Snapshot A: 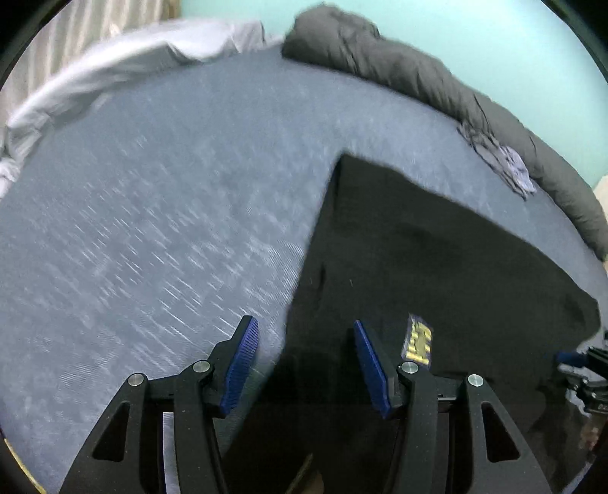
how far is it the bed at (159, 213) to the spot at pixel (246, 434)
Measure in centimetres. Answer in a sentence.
In the real scene, the bed at (159, 213) and the spot at pixel (246, 434) are separated by 17.4 centimeters, point to point.
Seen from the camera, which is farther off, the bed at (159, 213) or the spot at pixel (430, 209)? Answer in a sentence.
Of the bed at (159, 213) and the spot at pixel (430, 209), the one farther from the camera is the spot at pixel (430, 209).
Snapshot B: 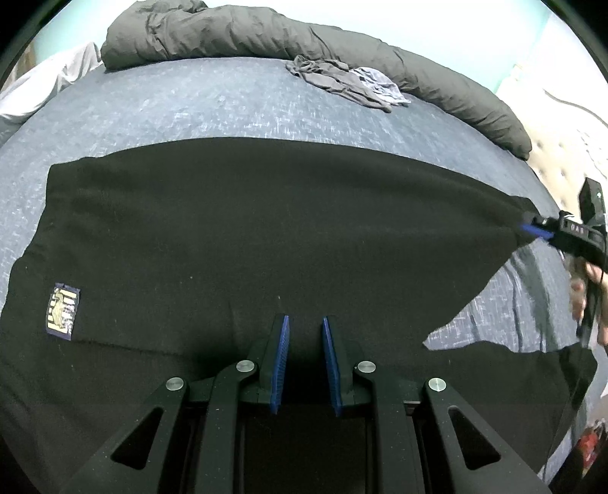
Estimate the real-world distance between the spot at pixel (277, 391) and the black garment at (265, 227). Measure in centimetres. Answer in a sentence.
Taking depth into account, the spot at pixel (277, 391) and the black garment at (265, 227) are 11.2 centimeters apart.
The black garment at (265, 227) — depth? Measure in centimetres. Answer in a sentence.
Relative to the camera, the black garment at (265, 227) sits at a depth of 15.9 centimeters.
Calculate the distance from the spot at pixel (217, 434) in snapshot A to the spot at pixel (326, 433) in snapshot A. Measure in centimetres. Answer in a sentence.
As the crow flies, the spot at pixel (217, 434) in snapshot A to the spot at pixel (326, 433) in snapshot A is 6.1 centimeters.
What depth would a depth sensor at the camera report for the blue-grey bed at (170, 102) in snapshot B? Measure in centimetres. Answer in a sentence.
The blue-grey bed at (170, 102) in snapshot B appears at a camera distance of 25.5 centimeters.
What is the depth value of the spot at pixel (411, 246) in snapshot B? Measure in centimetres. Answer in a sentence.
The depth of the spot at pixel (411, 246) in snapshot B is 19.3 centimeters.
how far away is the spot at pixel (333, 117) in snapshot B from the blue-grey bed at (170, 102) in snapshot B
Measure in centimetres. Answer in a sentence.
As the crow flies, the blue-grey bed at (170, 102) in snapshot B to the spot at pixel (333, 117) in snapshot B is 25.4 centimeters.
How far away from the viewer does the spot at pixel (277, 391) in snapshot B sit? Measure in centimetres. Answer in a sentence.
The spot at pixel (277, 391) in snapshot B is at a depth of 7.0 centimeters.
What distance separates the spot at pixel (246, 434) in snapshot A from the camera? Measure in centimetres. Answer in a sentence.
The spot at pixel (246, 434) in snapshot A lies at roughly 9.9 centimeters from the camera.
